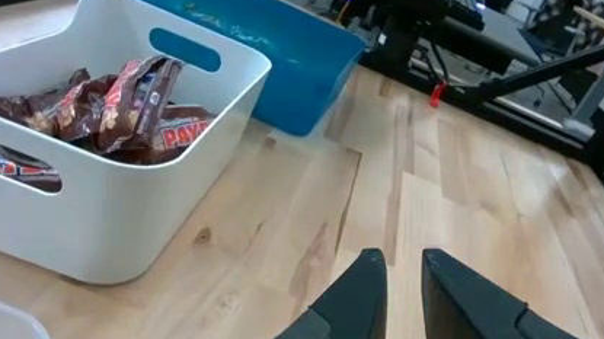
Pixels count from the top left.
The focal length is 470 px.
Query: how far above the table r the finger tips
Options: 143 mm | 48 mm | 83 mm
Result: 143 mm
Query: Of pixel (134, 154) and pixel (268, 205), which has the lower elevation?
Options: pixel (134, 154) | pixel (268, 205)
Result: pixel (268, 205)
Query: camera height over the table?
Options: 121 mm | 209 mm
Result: 209 mm
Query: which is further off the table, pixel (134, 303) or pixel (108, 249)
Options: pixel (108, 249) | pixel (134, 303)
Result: pixel (108, 249)
